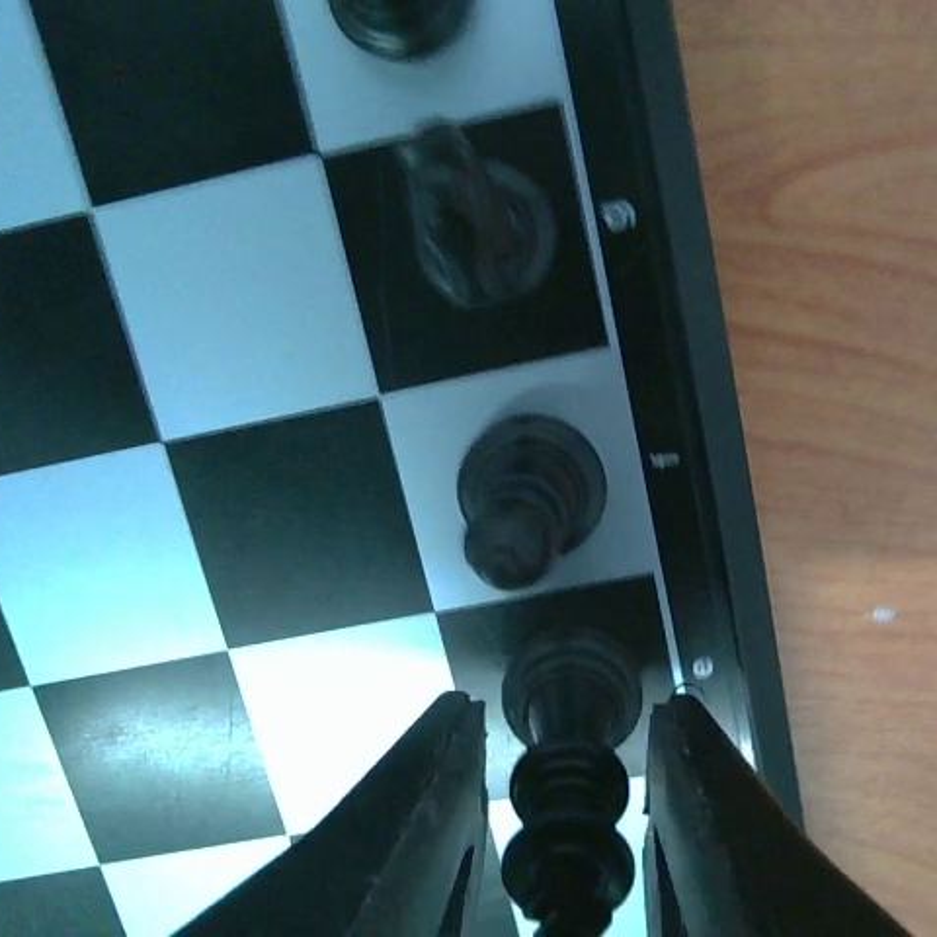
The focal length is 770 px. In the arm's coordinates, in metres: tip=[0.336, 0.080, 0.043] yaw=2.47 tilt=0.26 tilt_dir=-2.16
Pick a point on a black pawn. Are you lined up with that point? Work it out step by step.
Black pawn: pixel (422, 34)
Spot straight below the gripper: (573, 738)
Gap right in the picture ≈ -0.017 m
Gap up in the picture ≈ 0.085 m
Picture right, in the arm's axes = (cos(yaw), sin(yaw)) = (cos(2.47), sin(2.47)) = (-0.783, 0.622)
Picture up, in the arm's axes = (-sin(yaw), cos(yaw)) = (-0.622, -0.783)
Move = gap right × picture right + gap up × picture up = -0.017 × (-0.783, 0.622) + 0.085 × (-0.622, -0.783) = (-0.040, -0.077) m
Target = tip + move = (0.336, 0.080) + (-0.040, -0.077) = (0.296, 0.003) m
Length of the move = √((-0.040)² + (-0.077)²) = 0.087 m
Lined up (within 0.02 m)? 0.087 ≥ 0.02, so no
